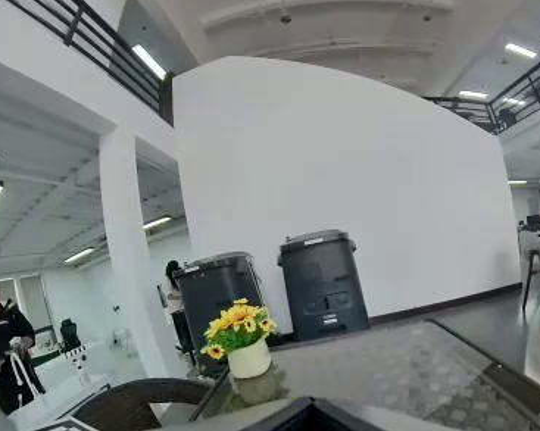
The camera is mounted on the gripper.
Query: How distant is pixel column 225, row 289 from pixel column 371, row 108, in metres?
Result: Just about 2.391 m.
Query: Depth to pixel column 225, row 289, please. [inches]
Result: About 60.8 in.
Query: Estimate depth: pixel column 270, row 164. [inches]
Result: 95.9 in, roughly.
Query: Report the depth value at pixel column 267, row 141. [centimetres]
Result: Maybe 248.3 cm.
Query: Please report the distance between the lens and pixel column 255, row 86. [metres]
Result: Approximately 2.628 m.
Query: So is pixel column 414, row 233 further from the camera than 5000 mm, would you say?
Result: no
